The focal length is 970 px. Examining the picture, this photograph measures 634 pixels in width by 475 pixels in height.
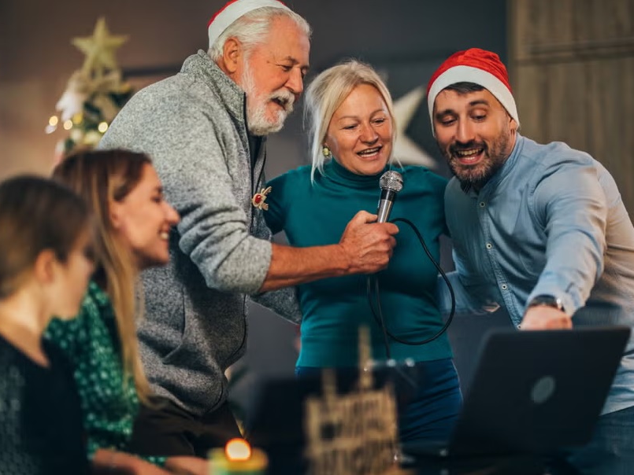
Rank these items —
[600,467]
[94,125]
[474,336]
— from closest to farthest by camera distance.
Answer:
[600,467] < [474,336] < [94,125]

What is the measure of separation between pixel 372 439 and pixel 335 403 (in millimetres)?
100

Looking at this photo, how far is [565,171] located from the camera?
2.08 meters

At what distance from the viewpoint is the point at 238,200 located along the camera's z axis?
215cm

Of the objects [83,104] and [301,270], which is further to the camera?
[83,104]

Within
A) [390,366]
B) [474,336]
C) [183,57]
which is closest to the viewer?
[390,366]

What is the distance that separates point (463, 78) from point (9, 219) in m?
1.15

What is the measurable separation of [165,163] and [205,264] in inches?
8.8

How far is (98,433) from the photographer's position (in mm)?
1595

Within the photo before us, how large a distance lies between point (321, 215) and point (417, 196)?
0.81 feet

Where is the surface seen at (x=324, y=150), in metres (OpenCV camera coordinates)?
(0.02, -0.22, 2.48)

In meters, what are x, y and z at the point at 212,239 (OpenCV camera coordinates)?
(-0.21, 0.00, 1.92)

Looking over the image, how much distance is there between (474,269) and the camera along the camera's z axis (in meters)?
2.44

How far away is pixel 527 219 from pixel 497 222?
0.10m

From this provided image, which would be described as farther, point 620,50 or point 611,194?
point 620,50

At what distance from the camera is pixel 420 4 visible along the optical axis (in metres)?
4.50

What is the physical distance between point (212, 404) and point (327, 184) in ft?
2.13

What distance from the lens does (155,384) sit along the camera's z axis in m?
2.03

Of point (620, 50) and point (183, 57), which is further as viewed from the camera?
point (183, 57)

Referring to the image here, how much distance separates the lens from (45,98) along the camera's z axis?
5.52 m

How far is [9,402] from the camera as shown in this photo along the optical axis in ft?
4.55

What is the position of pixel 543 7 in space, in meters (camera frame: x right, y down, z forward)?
(0.85, -0.86, 3.66)

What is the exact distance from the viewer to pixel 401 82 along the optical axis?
178 inches
